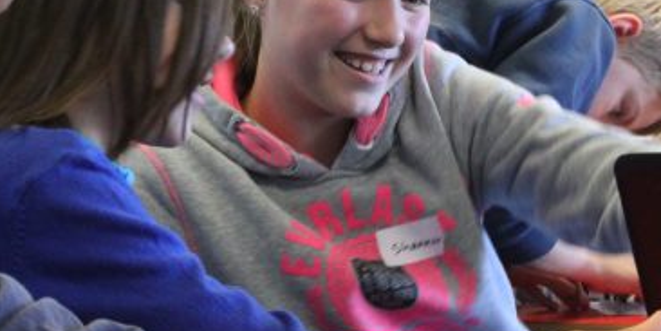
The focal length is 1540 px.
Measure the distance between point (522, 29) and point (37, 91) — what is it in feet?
3.09

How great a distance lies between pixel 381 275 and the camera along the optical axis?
160 cm

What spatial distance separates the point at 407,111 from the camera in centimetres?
169

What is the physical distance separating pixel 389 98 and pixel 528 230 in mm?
332

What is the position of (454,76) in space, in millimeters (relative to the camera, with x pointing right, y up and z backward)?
(136, 98, -1718)

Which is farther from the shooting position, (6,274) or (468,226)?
(468,226)

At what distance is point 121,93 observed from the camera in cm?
131

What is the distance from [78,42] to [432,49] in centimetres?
58

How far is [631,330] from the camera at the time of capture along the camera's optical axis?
3.59 feet

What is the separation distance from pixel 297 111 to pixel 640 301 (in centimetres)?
62

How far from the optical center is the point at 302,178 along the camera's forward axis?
164 centimetres

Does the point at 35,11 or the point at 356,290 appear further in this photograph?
the point at 356,290

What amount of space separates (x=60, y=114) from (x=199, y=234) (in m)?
0.35

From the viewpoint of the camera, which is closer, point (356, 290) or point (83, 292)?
point (83, 292)

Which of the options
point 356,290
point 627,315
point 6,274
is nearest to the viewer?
point 6,274

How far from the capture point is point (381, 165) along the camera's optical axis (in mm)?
1667

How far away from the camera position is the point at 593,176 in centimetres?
152

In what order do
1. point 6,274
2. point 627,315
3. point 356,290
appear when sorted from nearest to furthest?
point 6,274 → point 356,290 → point 627,315

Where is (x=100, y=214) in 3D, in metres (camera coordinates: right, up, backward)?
(-0.18, -0.04, -1.17)

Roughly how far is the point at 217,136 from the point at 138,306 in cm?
46

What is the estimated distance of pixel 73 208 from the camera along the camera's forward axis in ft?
3.84

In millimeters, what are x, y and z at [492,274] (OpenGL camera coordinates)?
(173, -116, -1682)

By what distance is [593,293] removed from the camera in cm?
217
